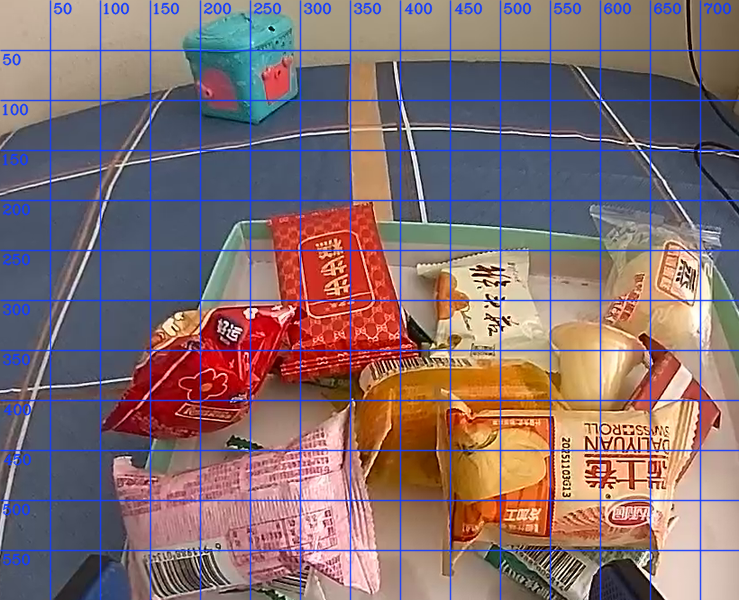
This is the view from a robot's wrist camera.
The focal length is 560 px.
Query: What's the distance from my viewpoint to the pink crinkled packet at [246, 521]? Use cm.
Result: Around 16 cm.
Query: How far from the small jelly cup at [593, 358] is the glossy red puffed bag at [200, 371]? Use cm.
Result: approx 17 cm
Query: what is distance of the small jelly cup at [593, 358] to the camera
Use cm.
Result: Its depth is about 24 cm.
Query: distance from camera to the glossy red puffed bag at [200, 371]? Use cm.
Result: Around 20 cm.
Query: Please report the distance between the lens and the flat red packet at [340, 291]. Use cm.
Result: About 26 cm from the camera.
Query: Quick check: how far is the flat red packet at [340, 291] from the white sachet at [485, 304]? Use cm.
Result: Straight line: 7 cm.
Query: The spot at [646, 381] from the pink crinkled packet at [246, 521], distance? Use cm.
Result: Around 18 cm, point to point.
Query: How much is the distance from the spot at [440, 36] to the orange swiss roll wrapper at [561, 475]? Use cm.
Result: Around 52 cm, point to point.
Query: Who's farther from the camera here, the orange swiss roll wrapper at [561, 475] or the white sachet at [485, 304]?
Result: the white sachet
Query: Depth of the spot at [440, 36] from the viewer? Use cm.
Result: Close to 56 cm.
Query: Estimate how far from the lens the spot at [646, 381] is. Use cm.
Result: 23 cm from the camera.
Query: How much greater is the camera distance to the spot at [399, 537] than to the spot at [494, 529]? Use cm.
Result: By about 5 cm.
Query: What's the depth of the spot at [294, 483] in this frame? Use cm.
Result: Roughly 16 cm from the viewpoint.
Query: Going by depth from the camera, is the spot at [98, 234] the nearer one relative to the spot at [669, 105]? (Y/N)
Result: Y
